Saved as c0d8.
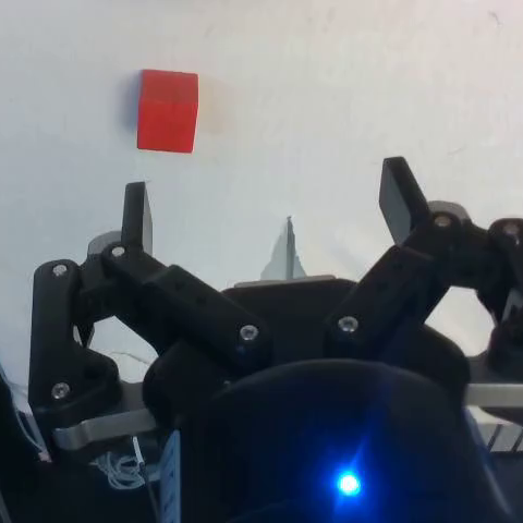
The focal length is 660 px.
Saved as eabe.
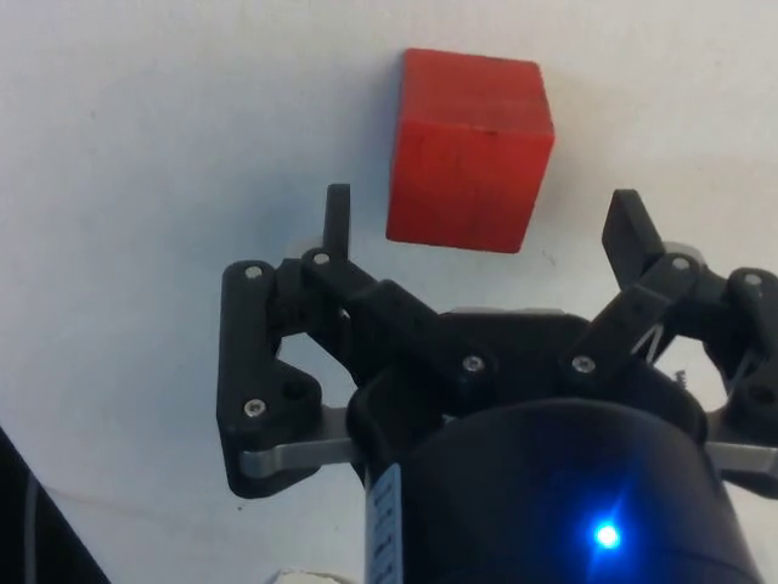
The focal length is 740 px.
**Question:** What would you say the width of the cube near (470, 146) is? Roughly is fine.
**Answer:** 5 cm

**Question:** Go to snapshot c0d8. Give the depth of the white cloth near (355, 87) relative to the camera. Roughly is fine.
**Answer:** 58 cm

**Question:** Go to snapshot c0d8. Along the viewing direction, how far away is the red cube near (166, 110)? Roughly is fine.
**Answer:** 54 cm

